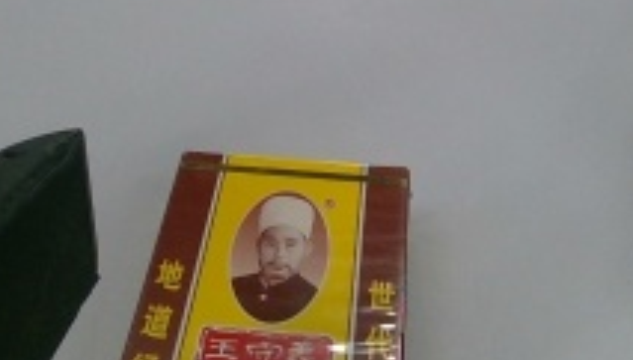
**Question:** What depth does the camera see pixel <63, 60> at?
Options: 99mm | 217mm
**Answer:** 217mm

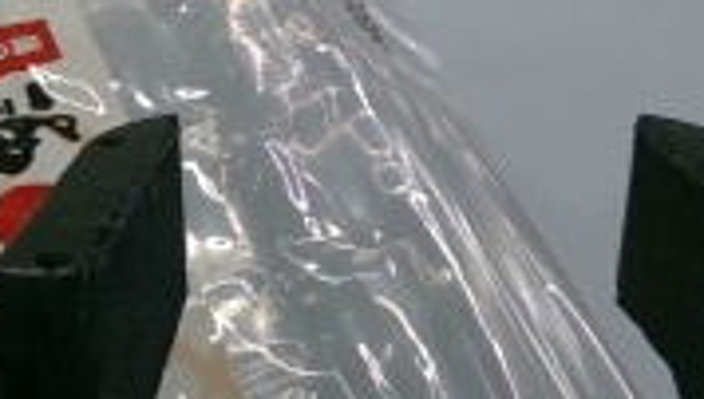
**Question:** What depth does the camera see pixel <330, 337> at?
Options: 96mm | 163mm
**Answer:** 163mm

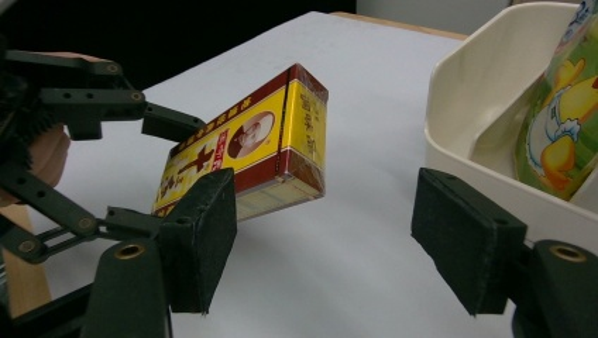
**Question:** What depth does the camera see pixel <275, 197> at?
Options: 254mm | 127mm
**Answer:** 127mm

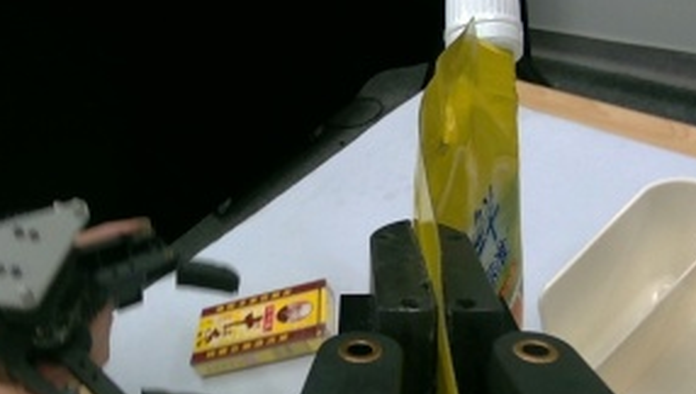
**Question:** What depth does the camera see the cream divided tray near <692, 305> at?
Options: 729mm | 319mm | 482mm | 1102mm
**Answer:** 319mm

